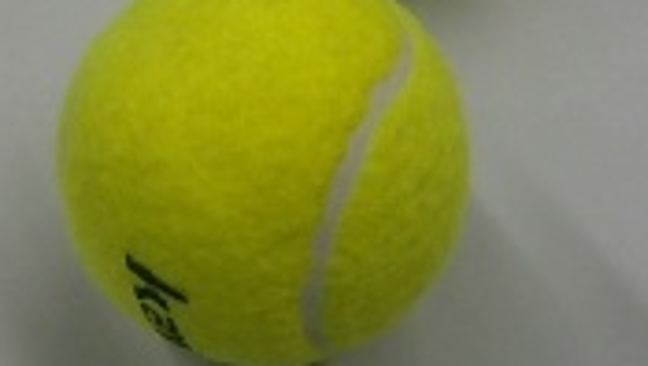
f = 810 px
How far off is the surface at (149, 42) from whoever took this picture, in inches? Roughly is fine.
4in.
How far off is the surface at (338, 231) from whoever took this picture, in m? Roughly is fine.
0.11m.
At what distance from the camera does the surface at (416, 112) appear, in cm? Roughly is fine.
11cm.
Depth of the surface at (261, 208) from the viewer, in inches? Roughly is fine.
4in.
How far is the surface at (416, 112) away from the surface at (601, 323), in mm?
75mm.
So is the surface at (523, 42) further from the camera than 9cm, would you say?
Yep.
